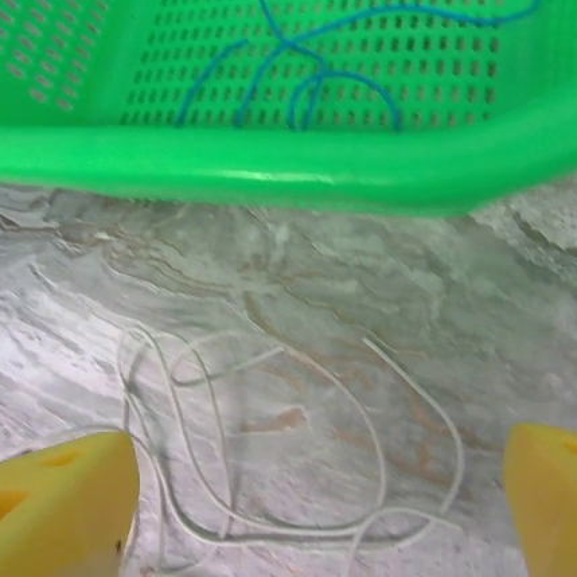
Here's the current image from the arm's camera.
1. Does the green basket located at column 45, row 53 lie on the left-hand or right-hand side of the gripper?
left
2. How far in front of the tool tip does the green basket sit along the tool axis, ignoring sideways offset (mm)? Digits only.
178
